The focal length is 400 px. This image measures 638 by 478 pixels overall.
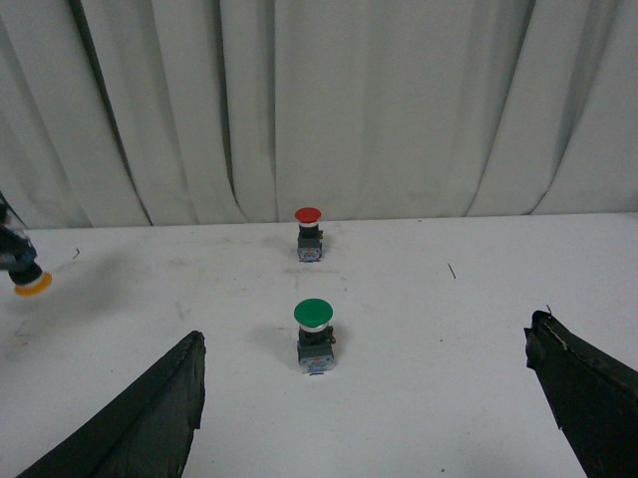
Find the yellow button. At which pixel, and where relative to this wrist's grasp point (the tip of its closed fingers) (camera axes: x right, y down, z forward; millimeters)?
[31, 282], offset (-328, 20, 336)

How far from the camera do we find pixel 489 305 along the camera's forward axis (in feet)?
1.663

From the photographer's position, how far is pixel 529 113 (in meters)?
0.582

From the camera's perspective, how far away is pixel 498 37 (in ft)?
1.752

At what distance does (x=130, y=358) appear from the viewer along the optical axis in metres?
0.450

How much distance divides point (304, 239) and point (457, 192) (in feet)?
0.930

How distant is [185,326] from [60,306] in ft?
0.631

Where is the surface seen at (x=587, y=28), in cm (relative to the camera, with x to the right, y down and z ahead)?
(35.9, -28.9, 52.7)

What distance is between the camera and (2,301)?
549mm

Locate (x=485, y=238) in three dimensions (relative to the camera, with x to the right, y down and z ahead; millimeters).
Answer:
(271, -9, 645)

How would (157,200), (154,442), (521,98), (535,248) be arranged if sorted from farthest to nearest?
(157,200) > (535,248) > (521,98) > (154,442)

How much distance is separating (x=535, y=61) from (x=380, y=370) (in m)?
0.465

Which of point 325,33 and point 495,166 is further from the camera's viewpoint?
point 495,166

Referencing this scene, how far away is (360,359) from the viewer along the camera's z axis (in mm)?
435

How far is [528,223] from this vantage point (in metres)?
0.682

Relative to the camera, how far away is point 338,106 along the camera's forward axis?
0.580 meters

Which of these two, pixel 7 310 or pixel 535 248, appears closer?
pixel 7 310

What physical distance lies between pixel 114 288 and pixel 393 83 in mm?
496
